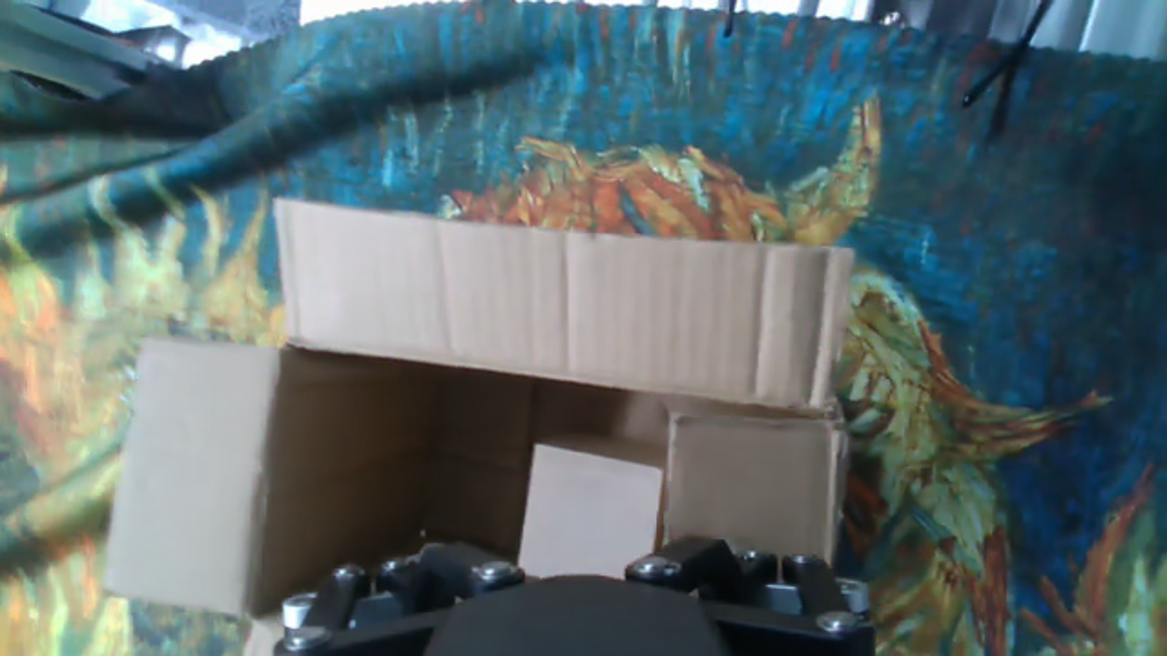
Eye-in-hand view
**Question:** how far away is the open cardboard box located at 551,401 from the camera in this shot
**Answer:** I'd say 0.429 meters.

